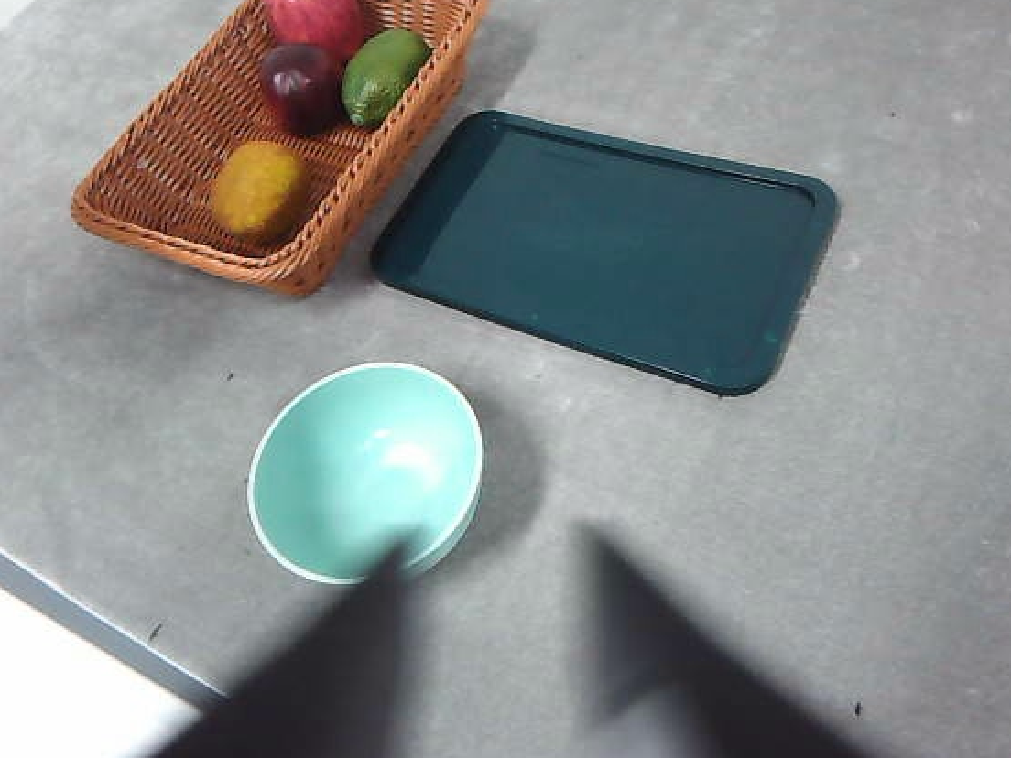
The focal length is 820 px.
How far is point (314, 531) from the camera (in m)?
0.429
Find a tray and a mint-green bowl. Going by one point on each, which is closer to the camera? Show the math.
Tray: at (634, 253), depth ≈ 51.4 cm
Mint-green bowl: at (365, 464), depth ≈ 45.6 cm
Compare the depths: 45.6 < 51.4
Closer to the camera: mint-green bowl
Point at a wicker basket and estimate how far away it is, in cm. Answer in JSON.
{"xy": [141, 198], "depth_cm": 58.3}
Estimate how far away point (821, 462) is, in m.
0.425
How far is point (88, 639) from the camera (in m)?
0.449
